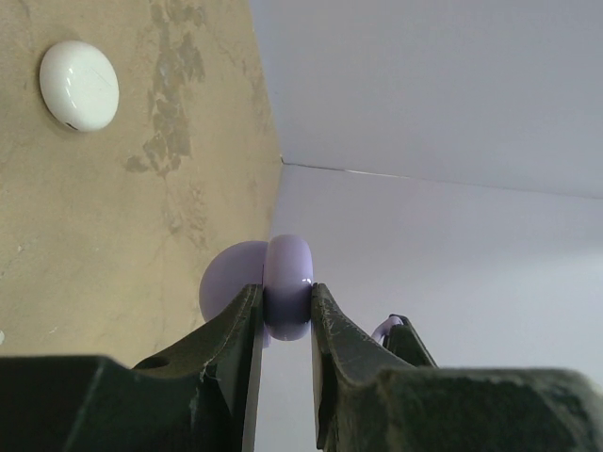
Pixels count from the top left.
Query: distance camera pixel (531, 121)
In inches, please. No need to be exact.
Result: approx. 28 inches
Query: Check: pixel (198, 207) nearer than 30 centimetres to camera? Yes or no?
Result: no
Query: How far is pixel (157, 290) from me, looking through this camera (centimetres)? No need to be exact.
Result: approx. 36 centimetres
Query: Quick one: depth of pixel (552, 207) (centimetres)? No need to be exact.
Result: approx. 91 centimetres
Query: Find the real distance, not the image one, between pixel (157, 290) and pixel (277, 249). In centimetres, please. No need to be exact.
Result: approx. 25 centimetres
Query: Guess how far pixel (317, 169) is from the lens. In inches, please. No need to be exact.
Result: approx. 38 inches
